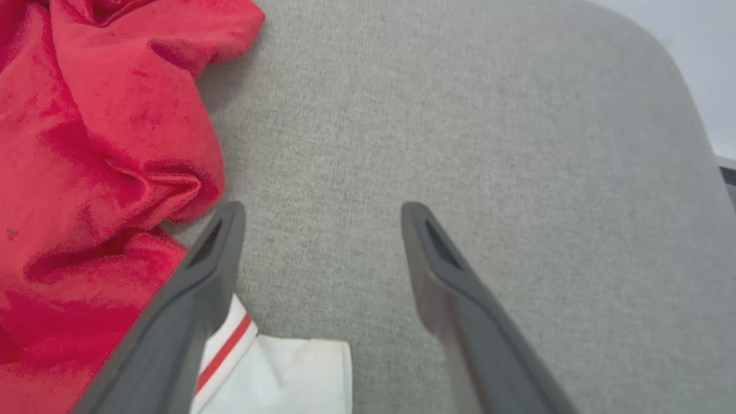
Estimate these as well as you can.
How far into the scene is the surface at [307, 343], counting from the camera (cm)? Leave out the unit.

17.2

How far are the surface at [718, 217] and the surface at [227, 267] from each other (cm)? Leave out the unit.

29.6

Please compute the straight-line distance between the surface at [345, 24] and the bunched red cloth at [41, 170]. In cm, please. Leave out the unit.

19.8

